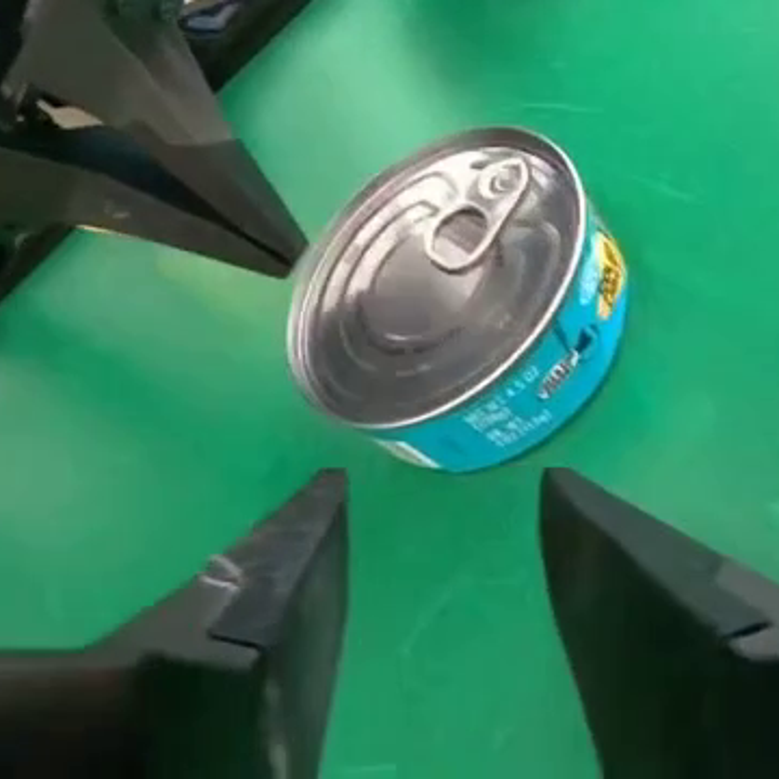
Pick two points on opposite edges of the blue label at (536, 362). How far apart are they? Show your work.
Physical span ≈ 6.4 cm
Edges: (434, 466), (626, 273)
Apparent span = √((626 − 434)² + (466 − 273)²) = 272 px
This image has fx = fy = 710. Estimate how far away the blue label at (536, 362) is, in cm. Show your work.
Distance from the camera = focal length × physical span ÷ apparent span = 710 × 6.4 ÷ 272 = 16.7 cm
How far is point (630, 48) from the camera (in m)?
0.216
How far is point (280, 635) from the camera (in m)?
0.062
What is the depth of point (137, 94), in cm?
16.2
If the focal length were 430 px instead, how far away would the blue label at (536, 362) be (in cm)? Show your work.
Distance from the camera = focal length × physical span ÷ apparent span = 430 × 6.4 ÷ 272 = 10.1 cm
